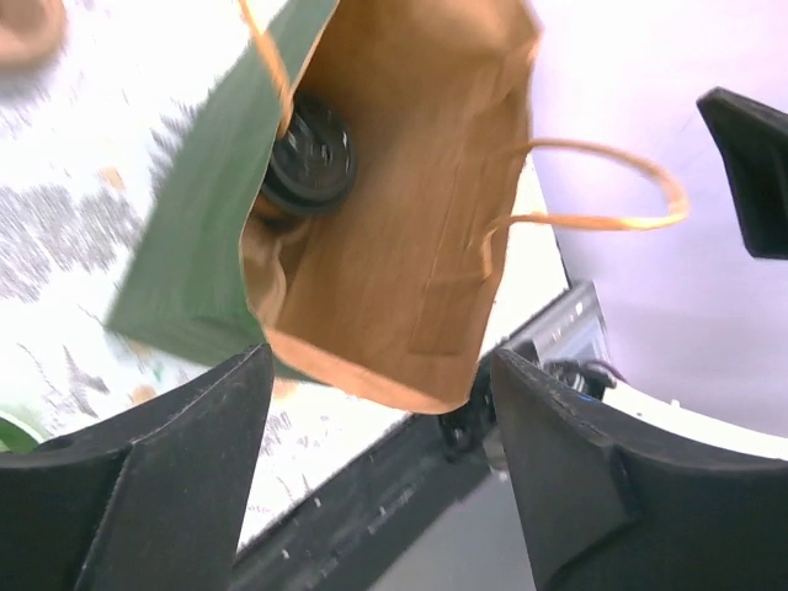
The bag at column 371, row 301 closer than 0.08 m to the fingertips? No
